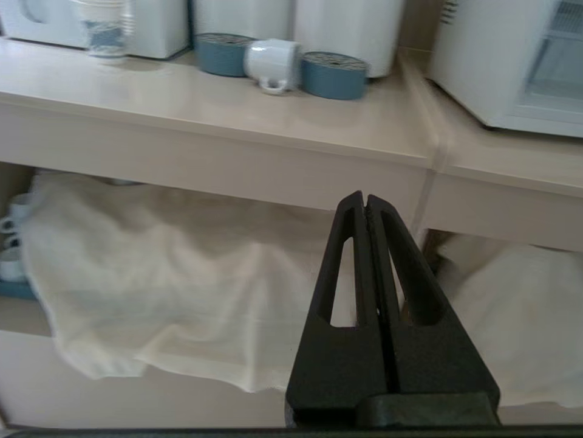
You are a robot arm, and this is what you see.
- Looking at the cup at (x=272, y=62), how wide is it? Reply in plain English.
- I'd say 0.086 m.
- Who's farther from the camera here, the white cloth at (x=582, y=321) or the cup at (x=272, y=62)? Reply in plain English.
- That would be the white cloth.
